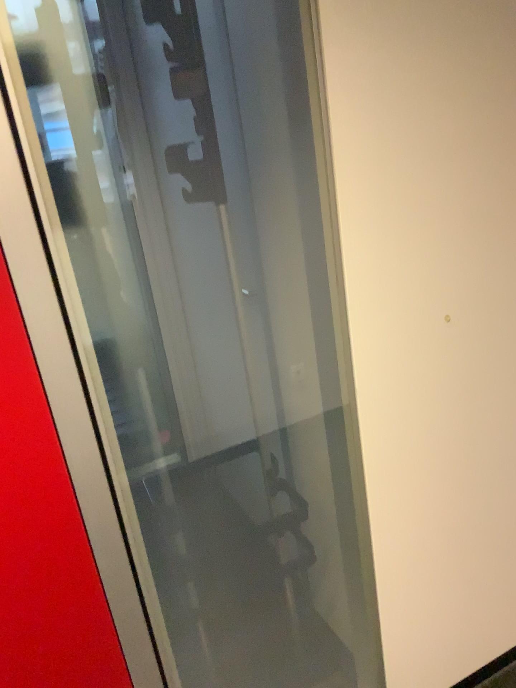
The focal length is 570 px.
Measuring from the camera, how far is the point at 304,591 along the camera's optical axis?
6.34 feet

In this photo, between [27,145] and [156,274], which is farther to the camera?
[156,274]

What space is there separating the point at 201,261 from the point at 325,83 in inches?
47.7

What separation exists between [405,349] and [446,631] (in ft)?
2.52

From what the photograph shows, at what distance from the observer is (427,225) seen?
42.4 inches

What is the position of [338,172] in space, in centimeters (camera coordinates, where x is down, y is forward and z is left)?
(-28, 97, -14)

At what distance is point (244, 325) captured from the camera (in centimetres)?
174

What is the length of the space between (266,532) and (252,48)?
1627mm

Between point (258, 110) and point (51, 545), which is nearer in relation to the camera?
point (51, 545)

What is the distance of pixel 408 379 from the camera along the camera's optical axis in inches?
45.1

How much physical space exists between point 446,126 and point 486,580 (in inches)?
42.5

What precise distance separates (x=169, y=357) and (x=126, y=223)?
0.65 m

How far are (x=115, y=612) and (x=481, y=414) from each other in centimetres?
85

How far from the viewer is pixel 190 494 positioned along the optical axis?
259 centimetres

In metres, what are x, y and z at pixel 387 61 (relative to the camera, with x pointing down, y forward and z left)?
(-0.46, 0.96, -0.22)

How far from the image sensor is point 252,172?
4.47 feet

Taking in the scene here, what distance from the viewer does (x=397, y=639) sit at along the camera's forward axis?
1.32 m

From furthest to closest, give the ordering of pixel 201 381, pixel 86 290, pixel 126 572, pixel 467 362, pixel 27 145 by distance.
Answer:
pixel 201 381, pixel 467 362, pixel 86 290, pixel 126 572, pixel 27 145

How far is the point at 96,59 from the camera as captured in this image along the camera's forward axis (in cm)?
231

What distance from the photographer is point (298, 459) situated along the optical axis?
1589mm

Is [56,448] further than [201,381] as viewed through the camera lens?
No

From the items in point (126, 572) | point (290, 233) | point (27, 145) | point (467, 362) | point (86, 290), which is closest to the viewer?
point (27, 145)

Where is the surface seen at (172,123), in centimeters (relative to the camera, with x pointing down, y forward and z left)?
(-74, 199, 30)
